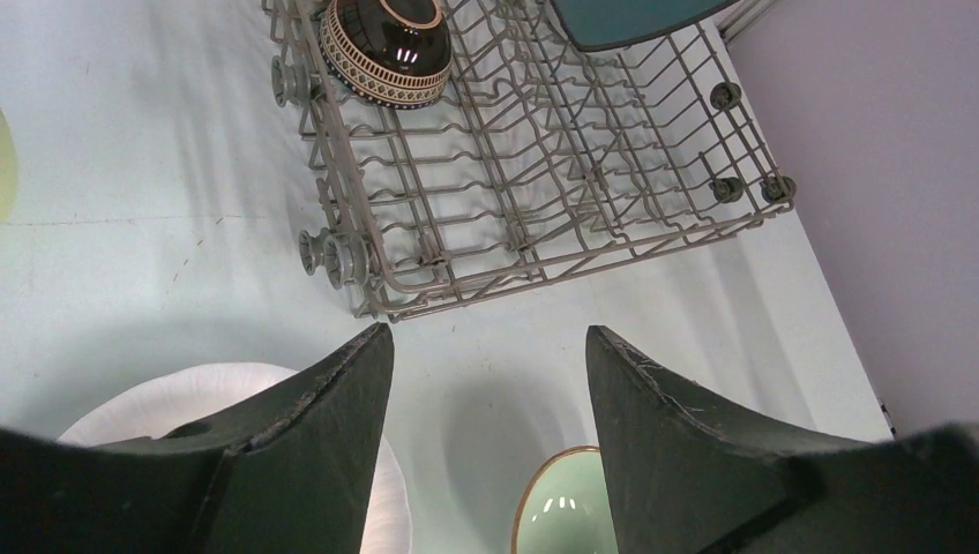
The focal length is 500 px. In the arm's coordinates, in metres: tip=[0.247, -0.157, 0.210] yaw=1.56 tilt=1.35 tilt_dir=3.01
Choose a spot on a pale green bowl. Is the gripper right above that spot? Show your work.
Pale green bowl: at (562, 522)
Spot straight below the gripper: (334, 428)
Gap right in the image ~ 0.161 m
Gap up in the image ~ -0.056 m
Image right, in the arm's axes = (cos(yaw), sin(yaw)) = (cos(1.56), sin(1.56)) = (0.011, 1.000)
Image up, in the arm's axes = (-sin(yaw), cos(yaw)) = (-1.000, 0.011)
Move = gap right * image right + gap up * image up = 0.161 * (0.011, 1.000) + (-0.056) * (-1.000, 0.011) = (0.058, 0.160) m
Goal = tip + move = (0.247, -0.157) + (0.058, 0.160) = (0.305, 0.003) m
Length of the move = sqrt(0.058**2 + 0.160**2) = 0.170 m
Lined up (within 0.02 m)? 0.170 >= 0.02, so no
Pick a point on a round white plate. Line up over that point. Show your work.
Round white plate: at (181, 397)
Spot straight below the gripper: (334, 428)
Gap right in the image ~ -0.084 m
Gap up in the image ~ 0.004 m
Image right, in the arm's axes = (cos(yaw), sin(yaw)) = (cos(1.56), sin(1.56)) = (0.011, 1.000)
Image up, in the arm's axes = (-sin(yaw), cos(yaw)) = (-1.000, 0.011)
Move = gap right * image right + gap up * image up = -0.084 * (0.011, 1.000) + 0.004 * (-1.000, 0.011) = (-0.005, -0.084) m
Goal = tip + move = (0.247, -0.157) + (-0.005, -0.084) = (0.242, -0.241) m
Length of the move = sqrt((-0.005)**2 + (-0.084)**2) = 0.084 m
Already lined up (within 0.02 m)? 0.084 >= 0.02, so no
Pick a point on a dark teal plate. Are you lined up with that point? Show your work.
Dark teal plate: at (606, 23)
Spot straight below the gripper: (334, 428)
Gap right in the image ~ 0.133 m
Gap up in the image ~ 0.283 m
Image right, in the arm's axes = (cos(yaw), sin(yaw)) = (cos(1.56), sin(1.56)) = (0.011, 1.000)
Image up, in the arm's axes = (-sin(yaw), cos(yaw)) = (-1.000, 0.011)
Move = gap right * image right + gap up * image up = 0.133 * (0.011, 1.000) + 0.283 * (-1.000, 0.011) = (-0.282, 0.136) m
Goal = tip + move = (0.247, -0.157) + (-0.282, 0.136) = (-0.035, -0.021) m
Length of the move = sqrt((-0.282)**2 + 0.136**2) = 0.313 m
Lined up (within 0.02 m)? 0.313 >= 0.02, so no
